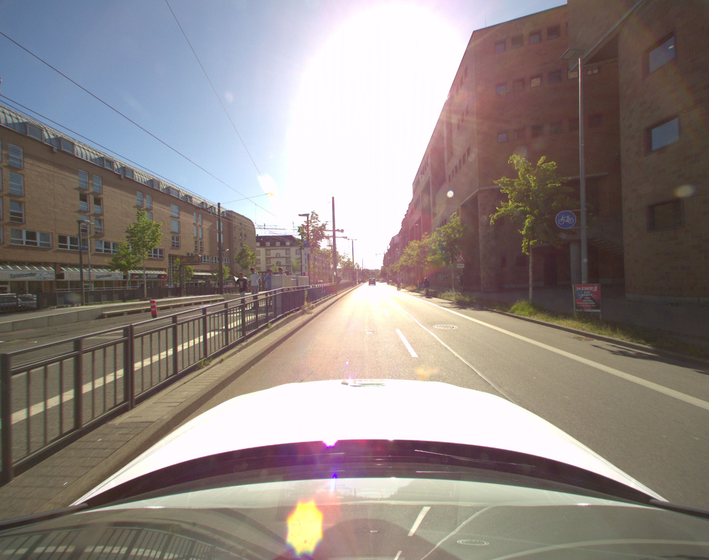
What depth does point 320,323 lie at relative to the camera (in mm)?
9555

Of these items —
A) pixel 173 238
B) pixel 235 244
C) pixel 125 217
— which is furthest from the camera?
pixel 235 244

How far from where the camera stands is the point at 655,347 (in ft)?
18.1

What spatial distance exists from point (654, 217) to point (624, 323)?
7.04 meters

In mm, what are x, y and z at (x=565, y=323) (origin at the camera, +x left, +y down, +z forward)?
(-6452, 1387, 8295)

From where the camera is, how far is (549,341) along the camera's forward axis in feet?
21.4

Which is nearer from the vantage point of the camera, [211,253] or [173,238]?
[173,238]

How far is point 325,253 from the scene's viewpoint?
29.2 m

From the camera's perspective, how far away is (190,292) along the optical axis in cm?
2325

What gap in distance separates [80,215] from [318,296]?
37.2 metres

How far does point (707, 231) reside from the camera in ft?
32.4

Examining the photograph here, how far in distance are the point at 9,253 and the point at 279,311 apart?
1427 inches

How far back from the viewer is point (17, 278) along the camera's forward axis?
26.1 metres

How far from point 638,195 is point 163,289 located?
29055 mm

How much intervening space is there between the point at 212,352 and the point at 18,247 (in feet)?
127

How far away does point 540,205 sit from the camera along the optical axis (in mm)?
9995

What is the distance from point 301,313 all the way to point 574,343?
28.2ft

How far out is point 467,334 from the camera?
7483 mm

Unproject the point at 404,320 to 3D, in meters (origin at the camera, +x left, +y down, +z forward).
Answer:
(-1.68, 1.56, 9.94)

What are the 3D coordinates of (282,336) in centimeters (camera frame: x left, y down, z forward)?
(197, 147, 674)

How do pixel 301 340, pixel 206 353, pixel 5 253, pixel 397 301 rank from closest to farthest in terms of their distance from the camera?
1. pixel 206 353
2. pixel 301 340
3. pixel 397 301
4. pixel 5 253

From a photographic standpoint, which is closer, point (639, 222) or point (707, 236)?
point (707, 236)

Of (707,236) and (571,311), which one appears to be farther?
(707,236)
